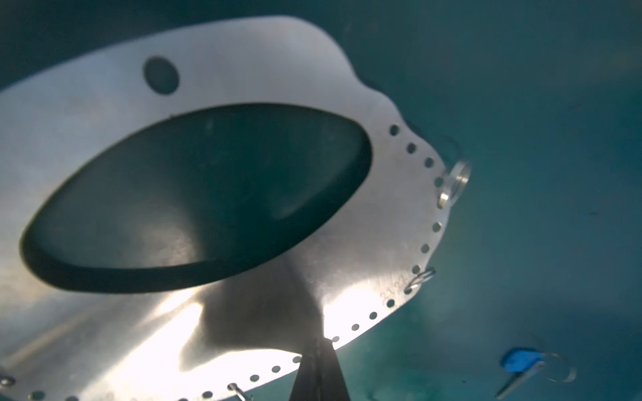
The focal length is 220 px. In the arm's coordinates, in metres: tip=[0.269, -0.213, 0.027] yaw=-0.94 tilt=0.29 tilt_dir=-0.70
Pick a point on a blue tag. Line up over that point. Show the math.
Blue tag: at (520, 358)
Where the gripper would land: (306, 329)
Gap right in the image ≈ 0.193 m
Gap up in the image ≈ -0.092 m
Image right, in the arm's axes = (cos(yaw), sin(yaw)) = (cos(-0.94), sin(-0.94)) = (0.590, -0.808)
Image up, in the arm's axes = (-sin(yaw), cos(yaw)) = (0.808, 0.590)
Move = gap right · image right + gap up · image up = 0.193 · (0.590, -0.808) + (-0.092) · (0.808, 0.590) = (0.040, -0.210) m
Target = tip + move = (0.269, -0.213) + (0.040, -0.210) = (0.309, -0.423) m
Distance to move = √(0.040² + (-0.210)²) = 0.214 m
Already lined up (within 0.02 m)? 0.214 ≥ 0.02, so no
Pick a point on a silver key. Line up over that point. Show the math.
Silver key: at (520, 378)
Where the gripper would land: (306, 329)
Gap right in the image ≈ 0.210 m
Gap up in the image ≈ -0.123 m
Image right, in the arm's axes = (cos(yaw), sin(yaw)) = (cos(-0.94), sin(-0.94)) = (0.590, -0.808)
Image up, in the arm's axes = (-sin(yaw), cos(yaw)) = (0.808, 0.590)
Move = gap right · image right + gap up · image up = 0.210 · (0.590, -0.808) + (-0.123) · (0.808, 0.590) = (0.025, -0.242) m
Target = tip + move = (0.269, -0.213) + (0.025, -0.242) = (0.294, -0.455) m
Distance to move = √(0.025² + (-0.242)²) = 0.243 m
Already lined up (within 0.02 m)? 0.243 ≥ 0.02, so no
